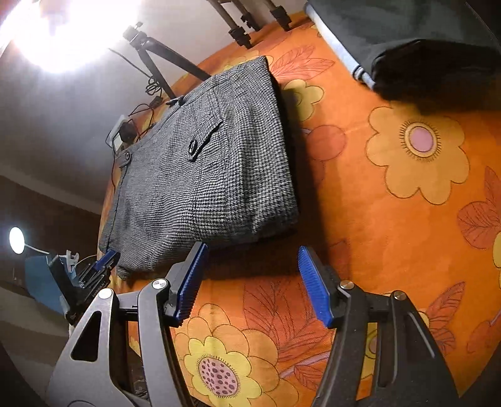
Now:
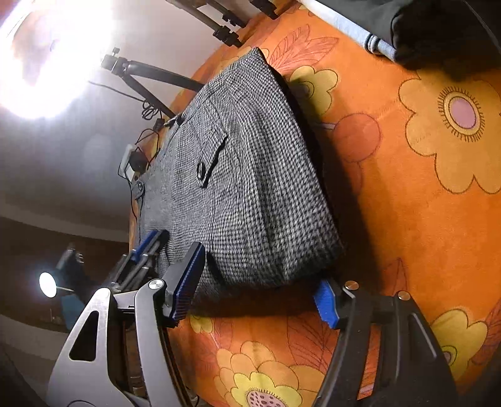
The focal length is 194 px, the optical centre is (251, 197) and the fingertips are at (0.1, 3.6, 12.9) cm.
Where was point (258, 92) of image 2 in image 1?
[255, 93]
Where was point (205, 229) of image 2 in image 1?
[189, 193]
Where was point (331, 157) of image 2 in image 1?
[301, 154]
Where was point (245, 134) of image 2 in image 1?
[238, 122]
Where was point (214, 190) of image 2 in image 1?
[202, 163]
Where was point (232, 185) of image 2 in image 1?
[219, 159]
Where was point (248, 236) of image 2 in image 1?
[228, 197]
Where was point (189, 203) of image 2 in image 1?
[176, 174]
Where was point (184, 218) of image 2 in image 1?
[168, 186]
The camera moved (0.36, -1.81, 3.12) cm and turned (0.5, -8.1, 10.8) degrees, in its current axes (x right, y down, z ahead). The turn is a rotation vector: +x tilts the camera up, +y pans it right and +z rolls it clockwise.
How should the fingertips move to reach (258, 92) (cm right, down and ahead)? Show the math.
Same point in image 1: (255, 93)
Lens distortion: too large to triangulate
Depth ≈ 12.8 cm
Right of the camera ≈ 0.5 cm
Down from the camera ≈ -7.8 cm
Offset = (right, down, depth) − fingertips = (0.5, -7.8, 12.8) − (0.1, 3.6, 12.9) = (0.4, -11.4, -0.1) cm
Would closing now pinch that exact spot? no
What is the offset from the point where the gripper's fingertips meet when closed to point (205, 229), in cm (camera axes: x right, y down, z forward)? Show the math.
Same point in image 1: (189, 193)
Lens distortion: small
With the camera's turn undone = (189, 193) rotated by (-0.5, 8.1, -10.8) degrees = (218, 204)
Parallax in y = 204 − 229 = -25 px
Pixels from centre = 204 − 197 = 7 px
Depth = (focal length × move down − pixels from centre × move ahead) ÷ parallax = (194 × (-1.81) − 7 × 3.12) ÷ (-25) = (-351.14 − 21.84) ÷ (-25) = -372.98 ÷ (-25) = 14.9 cm
Right of the camera = (x − centre x) × depth ÷ focal length = (205 − 251) × 14.9 ÷ 194 = -3.5 cm
Down from the camera = (y − centre y) × depth ÷ focal length = (229 − 197) × 14.9 ÷ 194 = 2.5 cm
Offset = (right, down, depth) − fingertips = (-3.5, 2.5, 14.9) − (0.1, 3.6, 12.9) = (-3.6, -1.1, 2.0) cm
Would closing now pinch that exact spot? no
